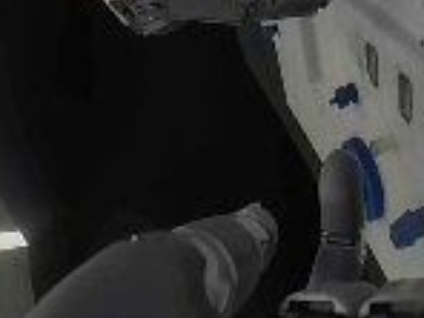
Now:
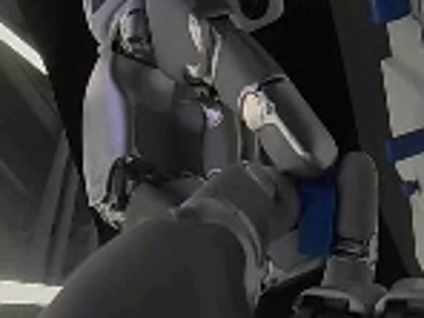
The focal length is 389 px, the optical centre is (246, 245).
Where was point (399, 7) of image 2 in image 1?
out of view
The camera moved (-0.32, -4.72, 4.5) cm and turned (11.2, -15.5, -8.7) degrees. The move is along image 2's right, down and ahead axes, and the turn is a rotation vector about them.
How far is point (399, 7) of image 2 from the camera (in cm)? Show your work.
Same point in image 1: out of view, so can't triangulate
Estimated depth ≈ 24.0 cm
